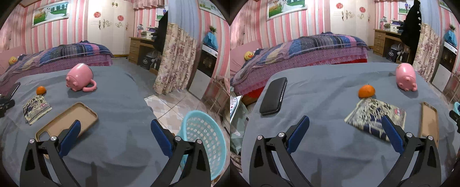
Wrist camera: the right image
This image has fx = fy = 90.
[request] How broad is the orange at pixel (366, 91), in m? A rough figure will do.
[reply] 0.04 meters
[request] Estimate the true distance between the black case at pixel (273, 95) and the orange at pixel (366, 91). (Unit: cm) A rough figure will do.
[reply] 27 centimeters
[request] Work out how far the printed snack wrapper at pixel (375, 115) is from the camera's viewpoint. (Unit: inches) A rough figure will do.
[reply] 7 inches
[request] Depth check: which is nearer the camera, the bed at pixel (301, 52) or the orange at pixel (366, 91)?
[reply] The orange
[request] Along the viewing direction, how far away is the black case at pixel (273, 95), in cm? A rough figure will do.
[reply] 21 centimeters
